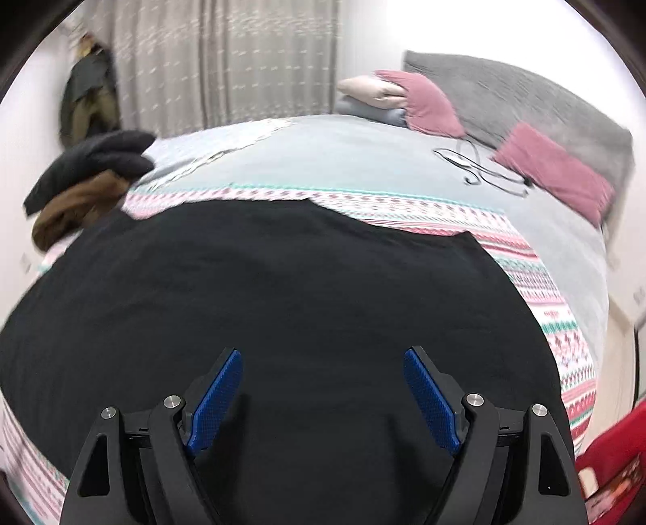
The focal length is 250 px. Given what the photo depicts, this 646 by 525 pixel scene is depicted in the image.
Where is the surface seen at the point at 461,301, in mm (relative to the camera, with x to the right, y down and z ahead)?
(136, 18, 223)

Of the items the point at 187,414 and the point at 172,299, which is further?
the point at 172,299

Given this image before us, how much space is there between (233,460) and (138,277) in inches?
8.58

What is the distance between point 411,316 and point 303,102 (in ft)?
8.88

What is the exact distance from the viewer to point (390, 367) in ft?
0.61

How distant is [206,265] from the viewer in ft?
0.79

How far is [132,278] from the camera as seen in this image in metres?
0.22

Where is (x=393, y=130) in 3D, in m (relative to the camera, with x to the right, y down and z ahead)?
(0.363, -0.819, 1.131)

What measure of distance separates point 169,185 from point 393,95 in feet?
4.44

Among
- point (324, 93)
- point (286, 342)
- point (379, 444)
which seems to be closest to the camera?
point (379, 444)

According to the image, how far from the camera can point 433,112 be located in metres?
1.19

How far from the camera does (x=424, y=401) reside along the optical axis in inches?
3.49

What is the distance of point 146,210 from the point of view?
415 mm

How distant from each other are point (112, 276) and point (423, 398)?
326mm

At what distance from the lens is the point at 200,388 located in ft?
0.26

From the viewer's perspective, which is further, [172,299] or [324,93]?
[324,93]

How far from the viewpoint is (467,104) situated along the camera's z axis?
115.4cm
